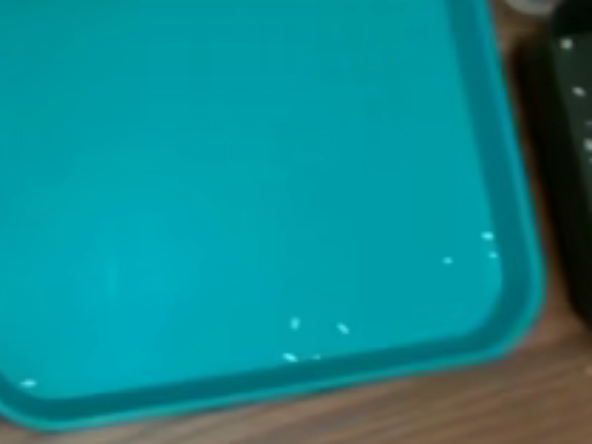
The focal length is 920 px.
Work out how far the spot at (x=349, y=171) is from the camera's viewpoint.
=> 49.9 cm
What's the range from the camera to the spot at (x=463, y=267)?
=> 50.9 cm
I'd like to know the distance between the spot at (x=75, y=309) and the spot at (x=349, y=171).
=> 16.3 cm
